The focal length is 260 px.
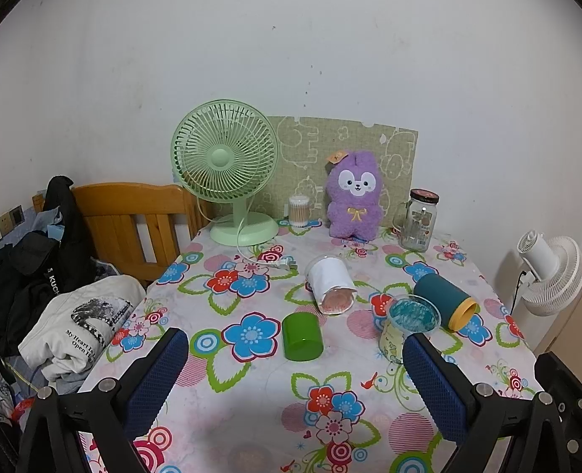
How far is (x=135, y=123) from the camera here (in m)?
0.64

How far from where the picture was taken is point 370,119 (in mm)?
599

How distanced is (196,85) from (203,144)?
288 mm

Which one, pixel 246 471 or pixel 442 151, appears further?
pixel 442 151

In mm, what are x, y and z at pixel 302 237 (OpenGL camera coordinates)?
(28, -2, -643)

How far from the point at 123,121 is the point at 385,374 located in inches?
36.50

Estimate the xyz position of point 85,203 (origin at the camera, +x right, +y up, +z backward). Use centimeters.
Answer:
(-76.6, 14.0, -73.5)

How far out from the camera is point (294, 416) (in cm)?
23.9

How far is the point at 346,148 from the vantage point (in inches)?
25.24

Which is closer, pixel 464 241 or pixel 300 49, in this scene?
pixel 300 49

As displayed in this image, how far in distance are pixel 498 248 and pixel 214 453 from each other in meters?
0.98

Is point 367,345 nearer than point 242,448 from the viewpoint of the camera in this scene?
No

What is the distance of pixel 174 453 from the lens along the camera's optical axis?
18.0 cm

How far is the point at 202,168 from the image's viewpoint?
0.47 m

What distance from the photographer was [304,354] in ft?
1.00

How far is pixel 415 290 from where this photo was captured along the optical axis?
0.41m

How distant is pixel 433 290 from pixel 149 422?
0.43 metres
